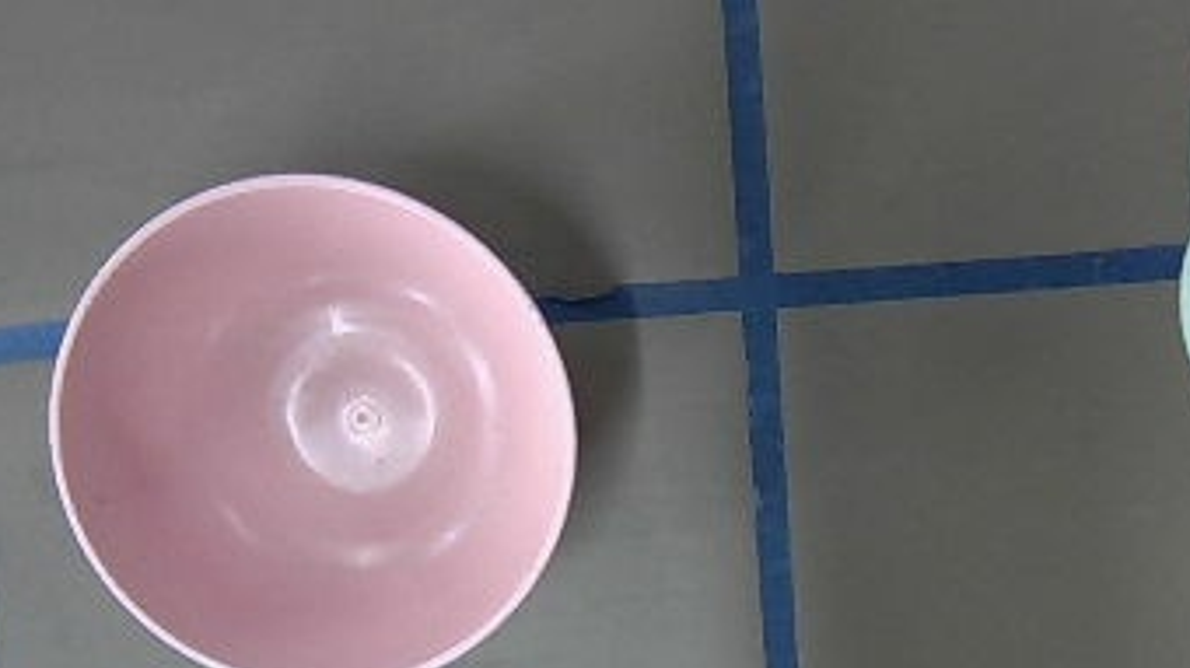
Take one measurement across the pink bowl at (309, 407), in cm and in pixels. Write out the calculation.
True size ≈ 13.5 cm
Opposite edges: (50, 433), (572, 433)
Size in pixels = 572 − 50 = 522 px
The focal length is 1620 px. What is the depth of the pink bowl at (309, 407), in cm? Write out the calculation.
Depth = focal length × true size / size in pixels = 1620 × 13.5 / 522 = 41.9 cm
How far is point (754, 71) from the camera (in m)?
0.455
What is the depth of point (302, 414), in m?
0.462
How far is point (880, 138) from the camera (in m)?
0.459
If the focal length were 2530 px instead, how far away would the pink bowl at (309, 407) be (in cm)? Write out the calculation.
Depth = focal length × true size / size in pixels = 2530 × 13.5 / 522 = 65.4 cm
